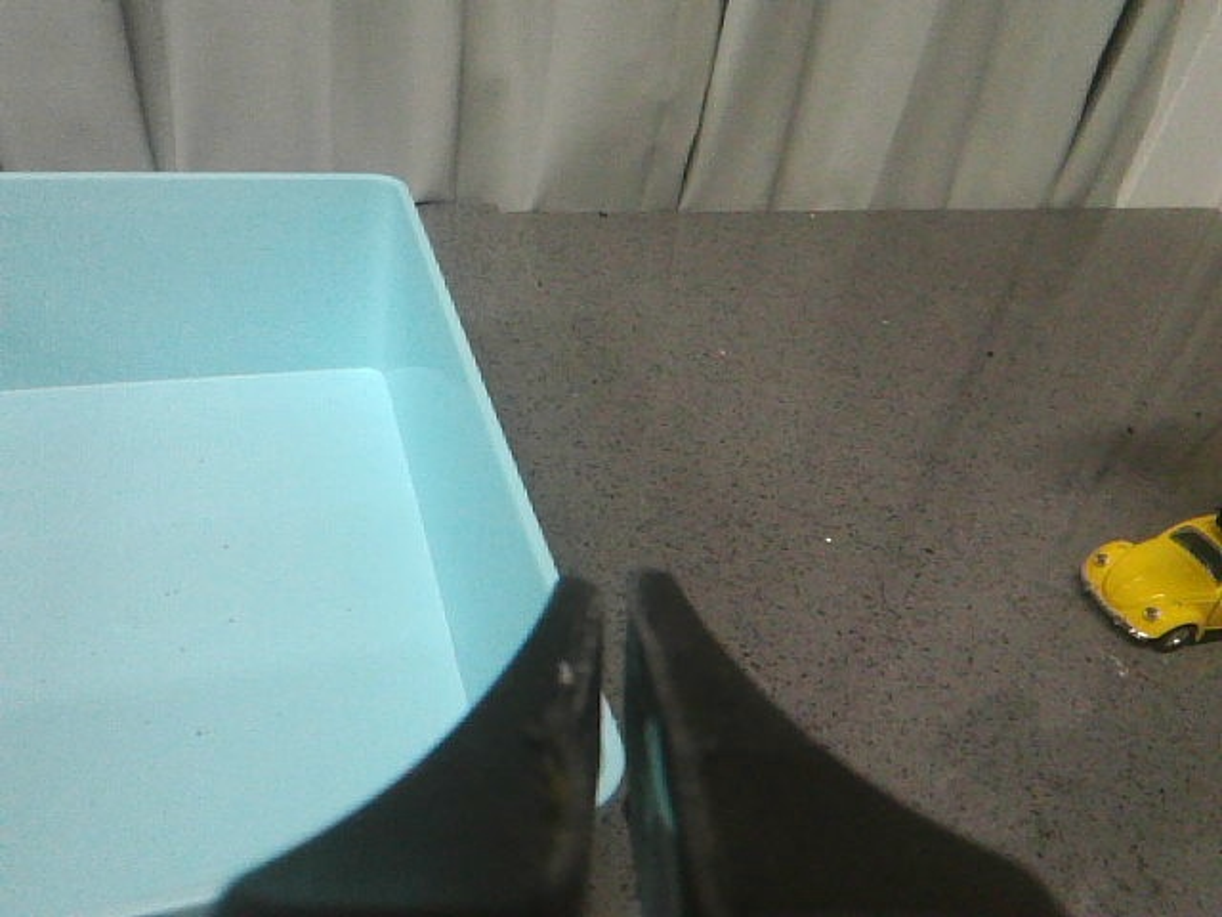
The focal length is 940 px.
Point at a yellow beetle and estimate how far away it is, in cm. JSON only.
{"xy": [1156, 587], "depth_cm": 40.3}
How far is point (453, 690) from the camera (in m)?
0.34
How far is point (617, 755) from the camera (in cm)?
10.8
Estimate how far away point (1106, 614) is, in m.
0.42
